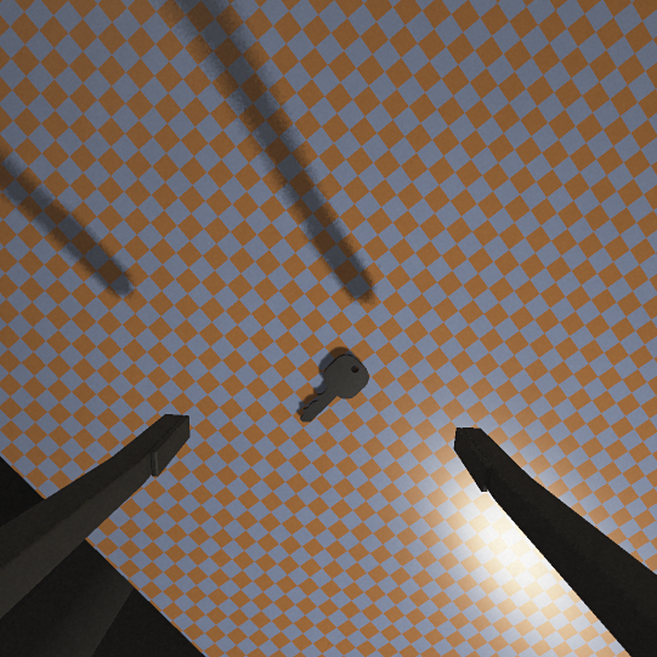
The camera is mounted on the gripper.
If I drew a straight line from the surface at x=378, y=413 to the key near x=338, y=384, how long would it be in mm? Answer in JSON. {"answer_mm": 29}
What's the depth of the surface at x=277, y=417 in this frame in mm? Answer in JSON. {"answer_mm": 185}
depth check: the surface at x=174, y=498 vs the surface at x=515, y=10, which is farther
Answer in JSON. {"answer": "surface at x=174, y=498"}
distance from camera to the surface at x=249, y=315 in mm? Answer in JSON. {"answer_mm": 175}
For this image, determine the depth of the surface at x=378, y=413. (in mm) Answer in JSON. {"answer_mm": 185}
